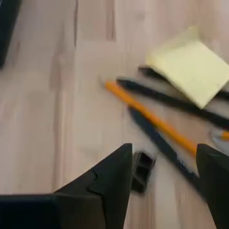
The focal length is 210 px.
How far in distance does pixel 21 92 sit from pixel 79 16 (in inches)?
5.08

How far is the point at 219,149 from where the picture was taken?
0.648 feet

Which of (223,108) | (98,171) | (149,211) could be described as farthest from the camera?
(223,108)

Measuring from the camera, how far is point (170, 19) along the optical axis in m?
0.29

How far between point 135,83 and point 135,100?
0.02m

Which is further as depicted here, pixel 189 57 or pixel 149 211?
pixel 189 57

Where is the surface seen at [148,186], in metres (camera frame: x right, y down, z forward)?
(0.031, 0.065, 0.183)

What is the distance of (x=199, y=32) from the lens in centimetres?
26.4

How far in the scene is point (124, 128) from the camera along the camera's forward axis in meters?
0.21

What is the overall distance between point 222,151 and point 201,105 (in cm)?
5.2

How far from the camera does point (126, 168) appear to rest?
0.285ft

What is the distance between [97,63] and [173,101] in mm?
99

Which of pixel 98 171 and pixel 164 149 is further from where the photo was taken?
pixel 164 149

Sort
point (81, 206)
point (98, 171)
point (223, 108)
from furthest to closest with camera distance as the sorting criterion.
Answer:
point (223, 108), point (98, 171), point (81, 206)

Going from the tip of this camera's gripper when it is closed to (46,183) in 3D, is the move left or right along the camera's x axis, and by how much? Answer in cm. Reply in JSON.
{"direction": "left", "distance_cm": 8.4}

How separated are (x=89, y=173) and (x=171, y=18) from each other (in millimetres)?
285

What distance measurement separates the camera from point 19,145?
0.20 metres

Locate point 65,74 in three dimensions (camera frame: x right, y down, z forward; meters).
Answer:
(-0.053, -0.044, 0.237)

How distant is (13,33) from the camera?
10.27 inches

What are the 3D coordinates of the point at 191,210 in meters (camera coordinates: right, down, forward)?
(0.069, 0.086, 0.174)

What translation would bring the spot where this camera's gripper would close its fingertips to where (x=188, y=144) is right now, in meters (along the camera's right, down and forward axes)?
(0.046, 0.010, 0.089)

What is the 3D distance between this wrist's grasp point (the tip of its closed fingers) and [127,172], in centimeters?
2.9

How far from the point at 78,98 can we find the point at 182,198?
0.466 ft

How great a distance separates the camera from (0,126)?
8.14 inches

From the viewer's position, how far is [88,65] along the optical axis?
24.4 cm

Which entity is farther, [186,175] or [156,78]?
[156,78]

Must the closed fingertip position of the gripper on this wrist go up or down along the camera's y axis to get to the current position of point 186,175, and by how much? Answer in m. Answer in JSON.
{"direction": "down", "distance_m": 0.038}
